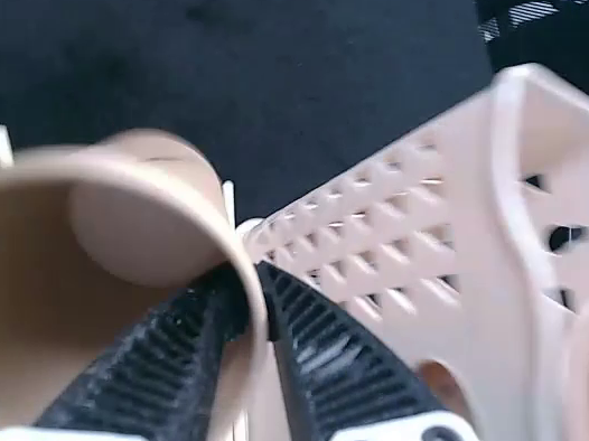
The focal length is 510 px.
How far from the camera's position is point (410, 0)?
1.440 ft

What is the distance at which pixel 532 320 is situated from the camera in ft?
0.42

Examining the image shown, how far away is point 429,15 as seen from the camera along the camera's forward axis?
453mm

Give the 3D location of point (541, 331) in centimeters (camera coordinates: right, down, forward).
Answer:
(6.0, 2.7, 12.6)

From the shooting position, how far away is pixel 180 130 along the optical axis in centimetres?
26.0

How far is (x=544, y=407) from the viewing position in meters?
0.12

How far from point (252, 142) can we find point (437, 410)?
0.22 meters

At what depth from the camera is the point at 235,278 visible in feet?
0.42

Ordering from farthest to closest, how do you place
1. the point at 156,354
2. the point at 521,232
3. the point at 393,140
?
the point at 393,140 → the point at 521,232 → the point at 156,354

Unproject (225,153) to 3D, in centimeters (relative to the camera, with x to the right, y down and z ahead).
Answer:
(-3.7, -3.6, 27.3)

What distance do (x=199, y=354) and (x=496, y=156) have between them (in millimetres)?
100

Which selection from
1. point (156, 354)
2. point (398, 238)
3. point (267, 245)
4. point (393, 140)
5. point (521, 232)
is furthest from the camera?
point (393, 140)

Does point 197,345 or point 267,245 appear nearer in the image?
point 197,345

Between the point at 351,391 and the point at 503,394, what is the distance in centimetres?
6.0

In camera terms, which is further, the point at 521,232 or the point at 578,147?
the point at 578,147

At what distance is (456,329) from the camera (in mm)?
146

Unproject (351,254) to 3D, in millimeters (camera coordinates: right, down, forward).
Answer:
(21, 13, 191)

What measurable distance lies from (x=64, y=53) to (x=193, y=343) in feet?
0.61

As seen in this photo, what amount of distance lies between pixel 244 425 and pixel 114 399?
6.04 inches

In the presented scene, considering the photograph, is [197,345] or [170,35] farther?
[170,35]

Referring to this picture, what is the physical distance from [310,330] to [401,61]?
1.114 feet

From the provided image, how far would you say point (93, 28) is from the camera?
246 millimetres

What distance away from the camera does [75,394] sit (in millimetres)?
88
